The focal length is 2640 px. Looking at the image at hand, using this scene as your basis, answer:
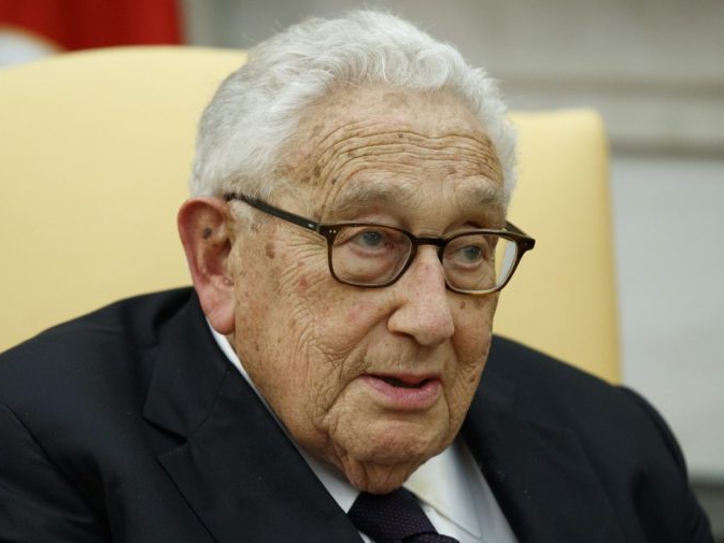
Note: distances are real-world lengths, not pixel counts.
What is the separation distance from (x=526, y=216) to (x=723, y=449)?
3.46 meters

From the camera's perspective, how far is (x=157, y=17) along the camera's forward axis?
291 inches

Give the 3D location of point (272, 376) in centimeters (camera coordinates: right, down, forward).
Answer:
(-15, 17, 432)

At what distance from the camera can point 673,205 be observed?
911 centimetres

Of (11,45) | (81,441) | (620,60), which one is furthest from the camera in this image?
(620,60)

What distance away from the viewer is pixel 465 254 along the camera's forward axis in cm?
438

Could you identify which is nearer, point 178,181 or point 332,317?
point 332,317

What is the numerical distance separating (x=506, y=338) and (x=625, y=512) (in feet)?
2.52

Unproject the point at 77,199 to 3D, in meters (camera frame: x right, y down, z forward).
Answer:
(-0.58, -0.15, 5.35)

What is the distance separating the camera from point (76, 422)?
4151 millimetres

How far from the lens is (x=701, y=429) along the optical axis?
915 cm

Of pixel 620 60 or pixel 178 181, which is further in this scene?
pixel 620 60

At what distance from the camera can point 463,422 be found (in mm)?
4809

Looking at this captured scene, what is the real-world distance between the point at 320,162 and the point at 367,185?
10cm

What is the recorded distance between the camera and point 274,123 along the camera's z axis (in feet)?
13.9

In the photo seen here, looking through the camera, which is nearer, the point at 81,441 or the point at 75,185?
the point at 81,441

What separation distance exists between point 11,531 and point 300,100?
849 millimetres

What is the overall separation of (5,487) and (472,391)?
2.82 ft

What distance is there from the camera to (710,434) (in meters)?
9.17

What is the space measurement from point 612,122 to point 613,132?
4cm

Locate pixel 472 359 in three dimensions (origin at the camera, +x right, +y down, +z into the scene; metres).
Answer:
(0.19, 0.15, 4.41)

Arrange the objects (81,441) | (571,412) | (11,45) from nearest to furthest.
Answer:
(81,441), (571,412), (11,45)

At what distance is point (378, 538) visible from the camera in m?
4.43
